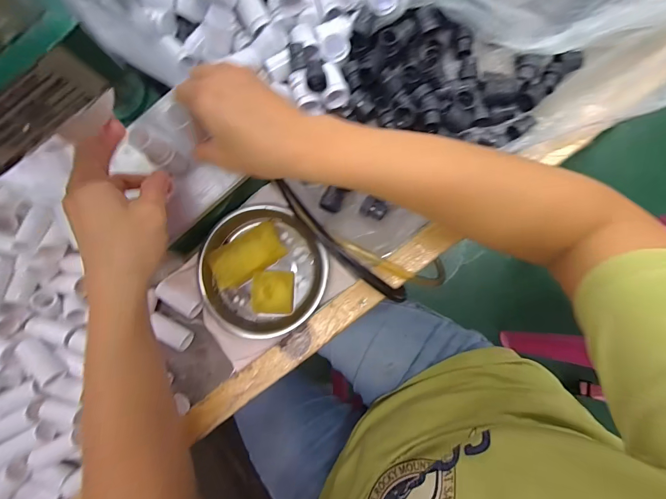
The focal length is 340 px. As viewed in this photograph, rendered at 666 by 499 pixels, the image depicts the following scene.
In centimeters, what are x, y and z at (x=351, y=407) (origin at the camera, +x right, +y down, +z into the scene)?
(2.7, 22.9, 50.1)

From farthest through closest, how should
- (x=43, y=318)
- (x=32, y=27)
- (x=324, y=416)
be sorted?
(x=324, y=416) → (x=43, y=318) → (x=32, y=27)

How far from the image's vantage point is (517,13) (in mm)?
302

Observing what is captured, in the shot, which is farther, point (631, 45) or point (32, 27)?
point (631, 45)

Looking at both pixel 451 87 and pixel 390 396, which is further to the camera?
pixel 390 396

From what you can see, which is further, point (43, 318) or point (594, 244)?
point (43, 318)

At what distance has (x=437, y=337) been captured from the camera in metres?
0.432

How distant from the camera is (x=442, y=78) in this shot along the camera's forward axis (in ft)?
1.154

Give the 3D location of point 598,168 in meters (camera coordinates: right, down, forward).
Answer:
(0.760, -0.231, 0.988)

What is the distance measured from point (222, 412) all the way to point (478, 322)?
784 millimetres

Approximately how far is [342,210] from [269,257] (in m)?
0.089

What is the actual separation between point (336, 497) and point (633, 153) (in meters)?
1.129

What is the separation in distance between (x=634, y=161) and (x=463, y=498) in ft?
3.659

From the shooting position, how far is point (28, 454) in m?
0.333

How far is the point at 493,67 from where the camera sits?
364 mm

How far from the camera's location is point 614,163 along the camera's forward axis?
968 millimetres

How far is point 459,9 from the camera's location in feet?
0.988

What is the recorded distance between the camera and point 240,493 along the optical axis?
681mm

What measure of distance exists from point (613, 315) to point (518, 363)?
24.1 centimetres

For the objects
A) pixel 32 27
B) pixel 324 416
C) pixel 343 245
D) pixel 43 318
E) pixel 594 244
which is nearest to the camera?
pixel 32 27

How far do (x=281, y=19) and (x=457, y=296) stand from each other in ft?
2.625

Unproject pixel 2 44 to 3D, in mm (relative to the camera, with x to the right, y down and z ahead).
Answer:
(-141, -87, 147)

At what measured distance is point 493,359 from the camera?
40.8 cm
